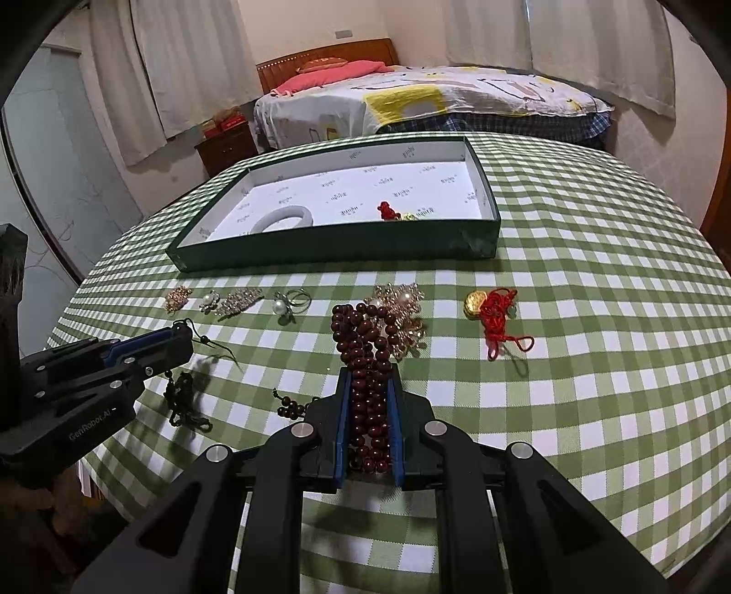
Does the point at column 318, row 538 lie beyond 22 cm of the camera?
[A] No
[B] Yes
A
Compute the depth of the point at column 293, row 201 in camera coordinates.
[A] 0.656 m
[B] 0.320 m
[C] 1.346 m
B
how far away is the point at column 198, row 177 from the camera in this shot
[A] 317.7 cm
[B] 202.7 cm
B
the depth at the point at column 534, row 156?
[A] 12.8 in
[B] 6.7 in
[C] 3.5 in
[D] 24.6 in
A
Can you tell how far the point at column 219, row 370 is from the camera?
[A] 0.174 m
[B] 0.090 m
A
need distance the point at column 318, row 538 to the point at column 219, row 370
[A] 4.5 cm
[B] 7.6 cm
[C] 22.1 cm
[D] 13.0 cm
D
